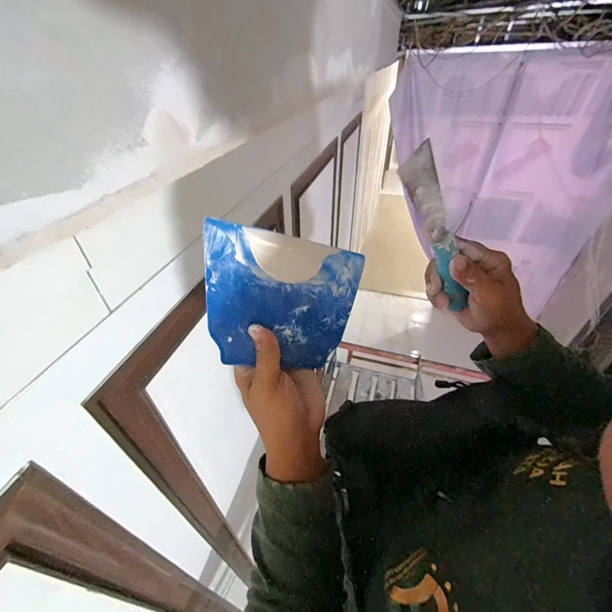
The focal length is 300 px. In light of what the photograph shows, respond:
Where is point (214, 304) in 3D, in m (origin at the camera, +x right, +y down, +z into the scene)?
(-0.081, -0.001, 0.262)

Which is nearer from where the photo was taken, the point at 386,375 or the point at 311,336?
the point at 311,336

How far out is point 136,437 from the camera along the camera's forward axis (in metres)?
0.667

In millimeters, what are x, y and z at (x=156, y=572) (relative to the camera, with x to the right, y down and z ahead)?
(-434, 771, 881)

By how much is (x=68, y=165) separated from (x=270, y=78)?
312 mm

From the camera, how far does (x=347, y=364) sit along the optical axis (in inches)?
67.11

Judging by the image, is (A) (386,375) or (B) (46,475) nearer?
(B) (46,475)

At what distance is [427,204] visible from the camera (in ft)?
0.896

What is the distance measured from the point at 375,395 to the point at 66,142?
1.555 m

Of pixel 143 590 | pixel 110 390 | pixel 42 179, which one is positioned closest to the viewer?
pixel 42 179

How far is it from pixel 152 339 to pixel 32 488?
30.9cm

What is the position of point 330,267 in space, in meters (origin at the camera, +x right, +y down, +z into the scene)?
(0.026, -0.041, 0.313)

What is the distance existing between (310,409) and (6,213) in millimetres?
245

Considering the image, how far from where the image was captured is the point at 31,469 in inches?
17.69

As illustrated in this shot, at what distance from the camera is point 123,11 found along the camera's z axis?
0.166 metres

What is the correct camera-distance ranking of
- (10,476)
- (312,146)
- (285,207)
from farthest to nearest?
(312,146), (285,207), (10,476)

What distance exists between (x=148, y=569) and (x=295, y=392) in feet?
3.183

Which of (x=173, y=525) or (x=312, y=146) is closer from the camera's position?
(x=173, y=525)

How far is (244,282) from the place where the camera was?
27.2 centimetres

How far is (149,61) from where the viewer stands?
0.626 feet

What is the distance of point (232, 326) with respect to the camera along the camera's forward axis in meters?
0.271

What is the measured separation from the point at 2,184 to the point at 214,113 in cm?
18.6

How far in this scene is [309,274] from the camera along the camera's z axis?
301mm
